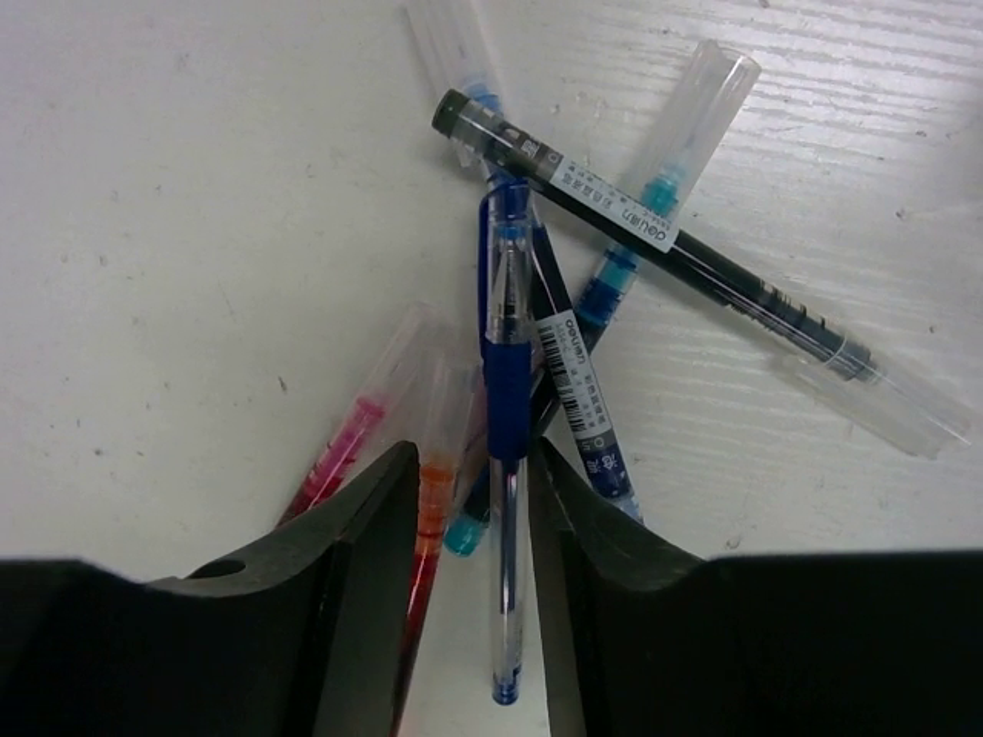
[INFO] fingertips → the black pen at (645,215): 2.7in
[INFO] the blue-gripped pen at (507,353) along-axis offset from the fingertips: 0.5in
[INFO] the blue-gripped pen at (507,353) horizontal offset from tool tip: Right by 0.3in
